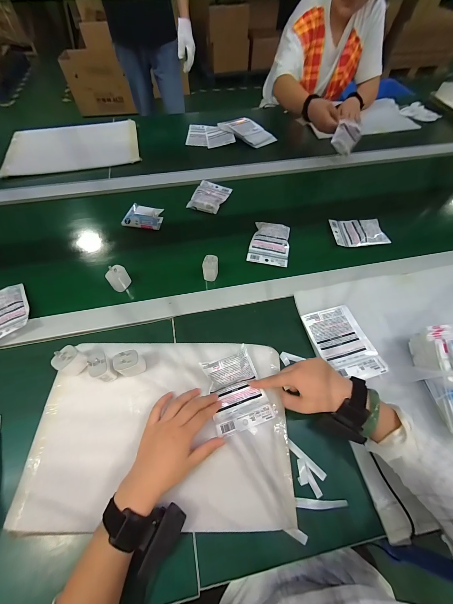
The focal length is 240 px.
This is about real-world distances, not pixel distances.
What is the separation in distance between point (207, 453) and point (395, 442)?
25.7cm

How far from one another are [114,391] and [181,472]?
6.83 inches

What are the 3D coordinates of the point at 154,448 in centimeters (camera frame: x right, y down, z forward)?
(-10.1, 20.5, 33.3)

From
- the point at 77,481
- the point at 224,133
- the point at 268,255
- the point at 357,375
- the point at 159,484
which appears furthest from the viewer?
the point at 224,133

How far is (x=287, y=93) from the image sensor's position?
86.0cm

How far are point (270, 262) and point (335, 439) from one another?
379mm

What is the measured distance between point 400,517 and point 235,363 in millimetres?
312

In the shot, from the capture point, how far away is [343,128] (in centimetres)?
68.5

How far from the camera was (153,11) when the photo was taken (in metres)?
1.084

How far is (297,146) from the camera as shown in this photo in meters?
1.107

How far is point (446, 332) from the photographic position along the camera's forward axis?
419 mm

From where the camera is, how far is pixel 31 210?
86.0 centimetres

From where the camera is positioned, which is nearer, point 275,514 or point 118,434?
point 275,514

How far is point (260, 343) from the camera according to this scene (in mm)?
479

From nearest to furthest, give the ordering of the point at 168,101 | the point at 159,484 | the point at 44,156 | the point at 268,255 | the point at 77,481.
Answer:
the point at 159,484 < the point at 77,481 < the point at 268,255 < the point at 44,156 < the point at 168,101

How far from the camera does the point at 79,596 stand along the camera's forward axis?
10.36 inches

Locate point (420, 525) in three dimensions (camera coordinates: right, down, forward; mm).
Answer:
(264, 304, 323)

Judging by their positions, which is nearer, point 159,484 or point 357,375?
point 159,484

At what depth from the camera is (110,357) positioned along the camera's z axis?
0.412 meters

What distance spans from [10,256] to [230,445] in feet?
3.230

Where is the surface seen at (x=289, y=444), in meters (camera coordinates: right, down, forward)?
(0.101, 0.229, 0.382)

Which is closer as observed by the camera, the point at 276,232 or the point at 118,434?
the point at 118,434

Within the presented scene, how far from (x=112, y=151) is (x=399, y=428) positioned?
0.958m
